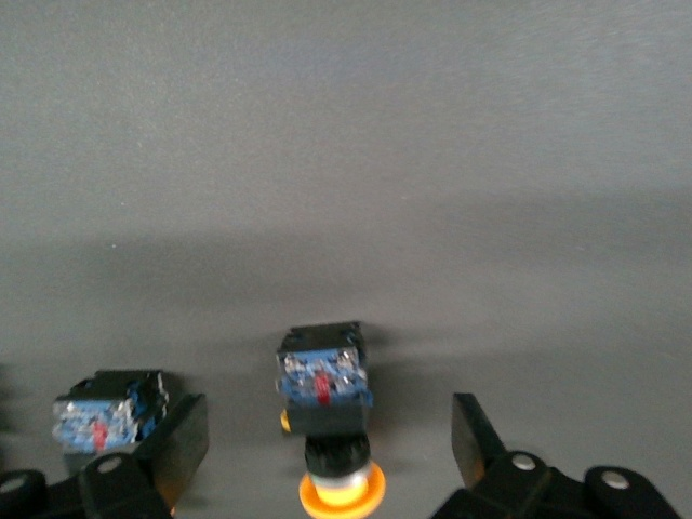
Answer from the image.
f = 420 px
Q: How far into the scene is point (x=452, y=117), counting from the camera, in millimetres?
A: Approx. 169mm.
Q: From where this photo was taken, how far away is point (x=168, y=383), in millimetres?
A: Approx. 206mm.
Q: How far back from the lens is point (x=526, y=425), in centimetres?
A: Approx. 20.1cm.
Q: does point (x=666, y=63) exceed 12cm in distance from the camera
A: Yes.
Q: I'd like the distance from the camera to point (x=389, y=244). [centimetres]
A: Approx. 18.3cm.
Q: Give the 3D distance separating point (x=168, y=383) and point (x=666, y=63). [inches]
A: Approx. 10.1in.
